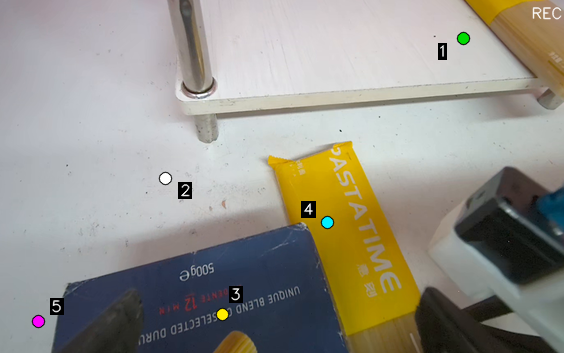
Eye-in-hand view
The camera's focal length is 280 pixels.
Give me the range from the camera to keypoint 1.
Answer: ~32.1 centimetres.
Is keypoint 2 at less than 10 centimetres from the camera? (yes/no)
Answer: No.
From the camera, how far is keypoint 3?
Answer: ~15.4 centimetres.
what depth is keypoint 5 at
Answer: ~20.5 centimetres.
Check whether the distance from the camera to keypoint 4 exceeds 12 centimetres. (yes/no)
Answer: Yes.
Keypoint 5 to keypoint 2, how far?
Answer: ~12.9 centimetres.
